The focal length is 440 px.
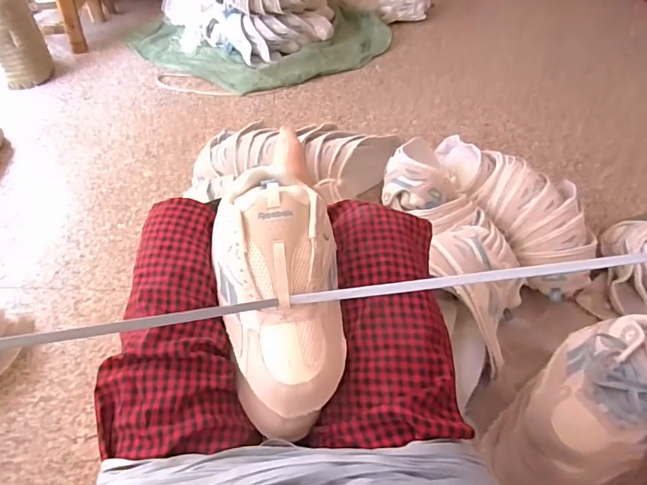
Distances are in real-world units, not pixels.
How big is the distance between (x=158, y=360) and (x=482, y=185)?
0.746 m

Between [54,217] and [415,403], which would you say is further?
[54,217]

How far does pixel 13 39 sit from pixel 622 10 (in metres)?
2.121

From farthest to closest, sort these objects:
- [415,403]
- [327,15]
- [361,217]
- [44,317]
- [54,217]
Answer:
[327,15], [54,217], [44,317], [361,217], [415,403]

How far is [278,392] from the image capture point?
405mm

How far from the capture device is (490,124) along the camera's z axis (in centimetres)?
128.0

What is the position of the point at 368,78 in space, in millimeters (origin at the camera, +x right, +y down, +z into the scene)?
(142, -532, 1422)

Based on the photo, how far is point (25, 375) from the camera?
80.0 cm

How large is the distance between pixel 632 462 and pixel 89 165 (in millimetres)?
1244

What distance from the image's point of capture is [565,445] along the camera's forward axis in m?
0.629

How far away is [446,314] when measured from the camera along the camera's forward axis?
0.803m

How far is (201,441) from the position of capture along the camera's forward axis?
0.410 metres

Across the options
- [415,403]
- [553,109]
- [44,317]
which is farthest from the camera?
[553,109]

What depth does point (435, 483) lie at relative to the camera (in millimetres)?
372

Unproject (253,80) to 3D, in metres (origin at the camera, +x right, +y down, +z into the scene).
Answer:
(-0.229, -0.527, 1.382)

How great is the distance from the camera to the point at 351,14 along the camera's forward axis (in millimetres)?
1626

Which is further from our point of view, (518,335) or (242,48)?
(242,48)

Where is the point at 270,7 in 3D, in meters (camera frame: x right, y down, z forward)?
(-0.169, -0.743, 1.332)

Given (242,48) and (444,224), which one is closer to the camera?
(444,224)

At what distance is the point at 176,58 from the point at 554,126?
4.031ft

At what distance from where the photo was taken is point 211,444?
0.410 m

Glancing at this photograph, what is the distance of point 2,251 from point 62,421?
0.483 metres

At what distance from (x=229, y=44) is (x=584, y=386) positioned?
54.24 inches
